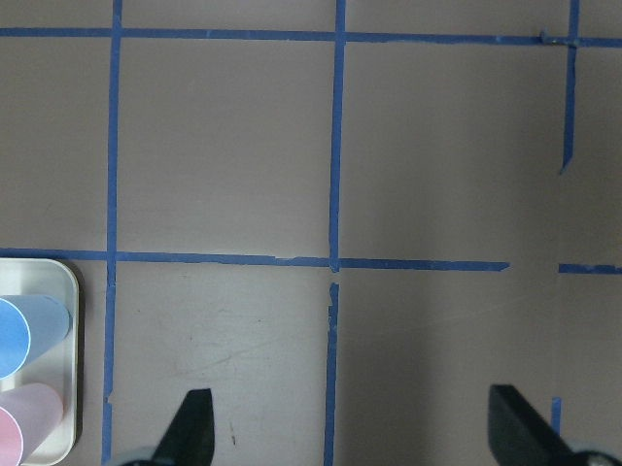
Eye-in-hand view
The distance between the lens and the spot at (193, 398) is 13.7 cm.
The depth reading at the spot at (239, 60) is 48.0 cm.
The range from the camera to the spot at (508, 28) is 47.4 cm.
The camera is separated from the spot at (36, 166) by 48.6 cm.
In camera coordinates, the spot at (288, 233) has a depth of 48.2 cm.
